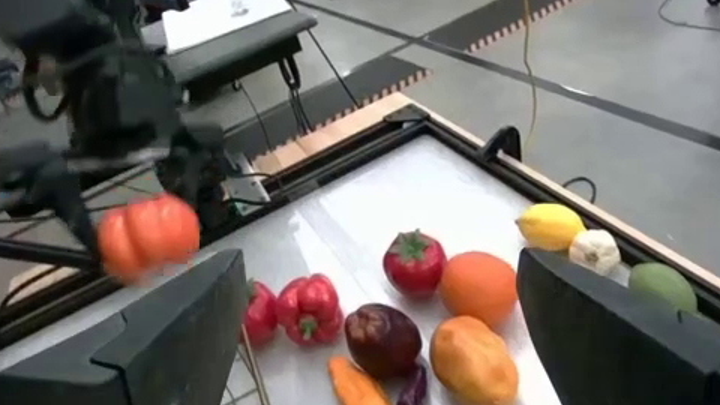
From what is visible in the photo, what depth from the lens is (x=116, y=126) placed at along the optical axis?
0.385m

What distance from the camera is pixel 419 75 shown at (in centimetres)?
325.7

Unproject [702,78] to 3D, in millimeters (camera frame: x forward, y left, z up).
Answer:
(2397, -1666, 604)

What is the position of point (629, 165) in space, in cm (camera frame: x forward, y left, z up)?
(205.1, -111.7, 15.4)

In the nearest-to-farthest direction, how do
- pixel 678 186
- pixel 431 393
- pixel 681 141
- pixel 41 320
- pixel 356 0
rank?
pixel 431 393 → pixel 41 320 → pixel 678 186 → pixel 681 141 → pixel 356 0

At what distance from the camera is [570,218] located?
1.765 feet

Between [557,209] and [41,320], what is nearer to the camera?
[557,209]

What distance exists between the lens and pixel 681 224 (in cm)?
173.6

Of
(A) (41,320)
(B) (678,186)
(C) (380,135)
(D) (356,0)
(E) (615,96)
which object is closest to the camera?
(A) (41,320)

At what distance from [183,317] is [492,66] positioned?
10.640 ft

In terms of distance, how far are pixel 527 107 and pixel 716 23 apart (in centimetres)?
126.2

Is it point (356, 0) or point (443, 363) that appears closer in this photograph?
point (443, 363)

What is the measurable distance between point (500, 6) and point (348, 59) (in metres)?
1.287

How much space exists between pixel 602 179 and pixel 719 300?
1717 mm

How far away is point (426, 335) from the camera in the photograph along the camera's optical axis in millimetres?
522

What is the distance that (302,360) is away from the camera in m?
0.537

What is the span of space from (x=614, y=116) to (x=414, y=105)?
6.000ft

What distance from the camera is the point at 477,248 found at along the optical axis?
602mm

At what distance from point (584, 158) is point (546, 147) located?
184 mm

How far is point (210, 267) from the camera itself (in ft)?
0.309

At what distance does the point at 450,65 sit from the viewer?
3257 millimetres

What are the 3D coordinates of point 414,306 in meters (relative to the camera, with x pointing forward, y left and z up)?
(0.554, -0.061, -0.117)

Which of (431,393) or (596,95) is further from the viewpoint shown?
(596,95)
